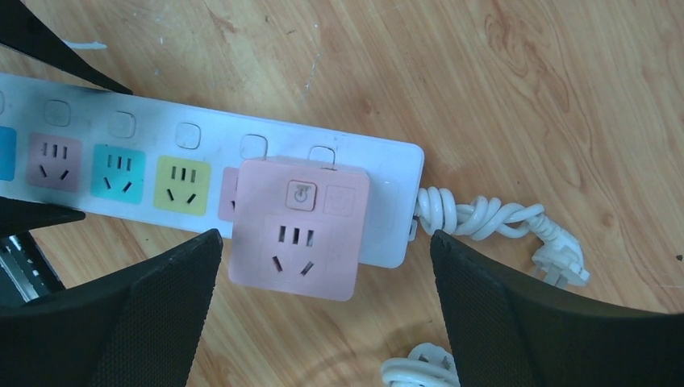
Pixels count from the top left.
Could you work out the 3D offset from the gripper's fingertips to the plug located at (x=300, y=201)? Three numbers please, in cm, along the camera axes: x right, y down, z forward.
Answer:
(-1.1, -1.5, 0.1)
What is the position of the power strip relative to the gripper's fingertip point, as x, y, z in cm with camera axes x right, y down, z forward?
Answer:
(-14.7, -5.5, 5.7)
